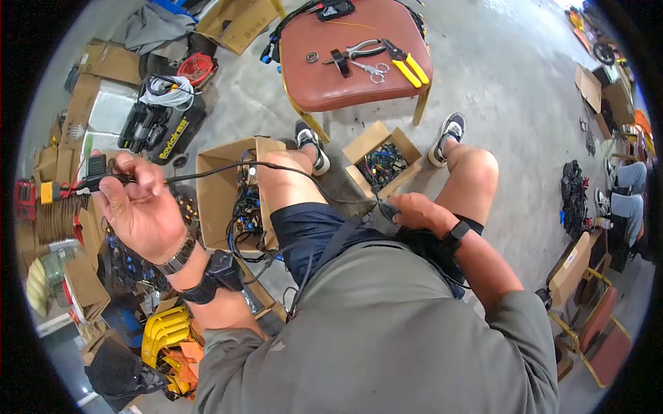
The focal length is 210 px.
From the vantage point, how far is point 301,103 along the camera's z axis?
0.48m

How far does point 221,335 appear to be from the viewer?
24.1cm

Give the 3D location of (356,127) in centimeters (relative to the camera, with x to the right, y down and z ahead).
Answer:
(8.5, -36.3, 88.2)

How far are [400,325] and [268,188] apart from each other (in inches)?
15.18

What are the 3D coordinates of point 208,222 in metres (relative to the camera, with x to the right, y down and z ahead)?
(-0.559, 0.052, 0.800)

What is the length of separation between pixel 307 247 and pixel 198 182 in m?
0.60

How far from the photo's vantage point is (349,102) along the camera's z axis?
465mm

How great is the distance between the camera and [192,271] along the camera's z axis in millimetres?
213

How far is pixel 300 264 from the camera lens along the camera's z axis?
474 mm

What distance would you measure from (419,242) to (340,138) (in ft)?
2.00

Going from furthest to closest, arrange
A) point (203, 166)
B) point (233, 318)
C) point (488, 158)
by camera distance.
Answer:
point (203, 166), point (488, 158), point (233, 318)

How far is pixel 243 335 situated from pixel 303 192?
13.04 inches

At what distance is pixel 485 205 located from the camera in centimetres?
39.5

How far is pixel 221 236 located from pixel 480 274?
3.193 feet

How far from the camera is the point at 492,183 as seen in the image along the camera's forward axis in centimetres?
38.2

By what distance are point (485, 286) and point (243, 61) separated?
145.0cm

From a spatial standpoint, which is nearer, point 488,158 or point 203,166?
point 488,158

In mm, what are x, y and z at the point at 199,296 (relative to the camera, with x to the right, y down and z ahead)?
(-181, 114, 220)

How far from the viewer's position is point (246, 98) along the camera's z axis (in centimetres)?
96.5

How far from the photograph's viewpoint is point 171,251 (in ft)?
0.58

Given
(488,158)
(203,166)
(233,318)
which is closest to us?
(233,318)

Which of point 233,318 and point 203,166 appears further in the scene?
point 203,166

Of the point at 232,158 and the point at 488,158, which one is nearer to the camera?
the point at 488,158
